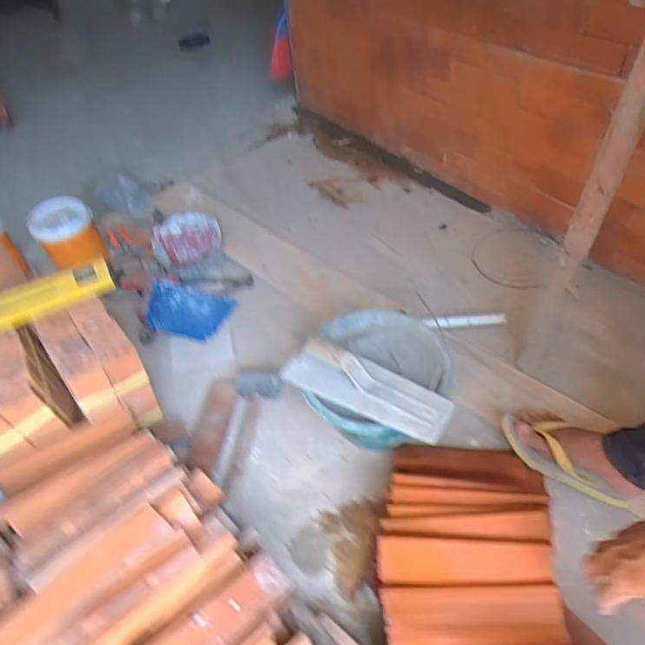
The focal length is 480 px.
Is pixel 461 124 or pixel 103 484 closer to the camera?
pixel 103 484

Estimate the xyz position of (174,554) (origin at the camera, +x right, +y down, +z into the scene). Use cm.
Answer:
(-19.8, 31.2, 65.0)

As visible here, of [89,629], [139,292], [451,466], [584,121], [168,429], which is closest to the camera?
[89,629]

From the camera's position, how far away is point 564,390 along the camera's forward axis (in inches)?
39.80

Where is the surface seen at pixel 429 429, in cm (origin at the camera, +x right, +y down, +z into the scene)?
(17.1, 17.0, 76.8)

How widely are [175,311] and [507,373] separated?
2.589ft

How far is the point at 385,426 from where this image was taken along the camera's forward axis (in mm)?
789

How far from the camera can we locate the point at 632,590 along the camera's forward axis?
487mm

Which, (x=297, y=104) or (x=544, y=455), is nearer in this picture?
(x=544, y=455)

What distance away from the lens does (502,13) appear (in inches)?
44.67

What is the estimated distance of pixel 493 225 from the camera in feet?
4.465

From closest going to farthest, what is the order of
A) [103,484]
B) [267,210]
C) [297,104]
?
1. [103,484]
2. [267,210]
3. [297,104]

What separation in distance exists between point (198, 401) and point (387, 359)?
0.431 meters

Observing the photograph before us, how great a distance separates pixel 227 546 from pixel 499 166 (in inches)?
44.88

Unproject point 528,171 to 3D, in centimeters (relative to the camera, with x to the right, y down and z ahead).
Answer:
(54.2, -39.6, 126.7)

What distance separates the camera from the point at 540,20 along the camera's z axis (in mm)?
1046

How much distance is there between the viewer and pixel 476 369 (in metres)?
1.013

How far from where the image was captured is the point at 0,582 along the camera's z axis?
643mm

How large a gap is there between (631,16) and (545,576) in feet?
3.385

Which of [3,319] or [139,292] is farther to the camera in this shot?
[139,292]

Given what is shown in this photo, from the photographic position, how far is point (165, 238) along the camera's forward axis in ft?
4.262

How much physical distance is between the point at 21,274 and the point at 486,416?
44.86 inches

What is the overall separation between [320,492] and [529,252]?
82.6 centimetres
